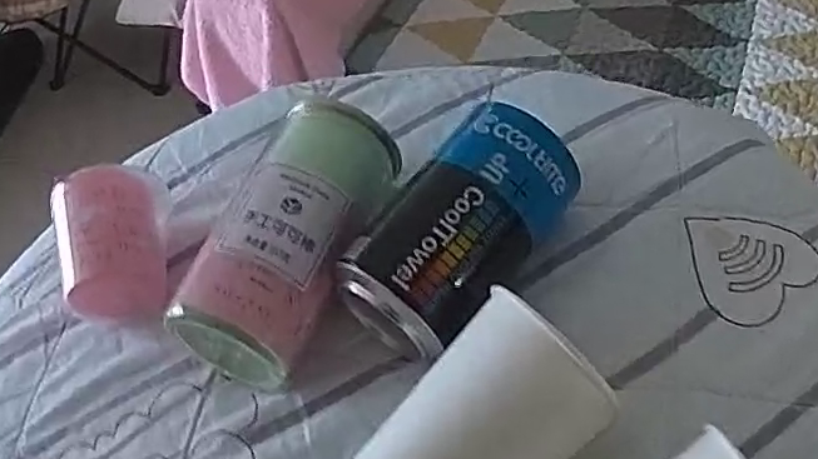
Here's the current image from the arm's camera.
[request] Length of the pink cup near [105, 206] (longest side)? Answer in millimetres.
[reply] 83
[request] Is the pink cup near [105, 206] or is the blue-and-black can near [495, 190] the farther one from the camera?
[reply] pink cup
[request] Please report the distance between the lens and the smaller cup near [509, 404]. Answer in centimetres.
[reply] 27.4
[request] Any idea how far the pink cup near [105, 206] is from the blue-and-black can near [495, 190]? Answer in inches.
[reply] 8.1
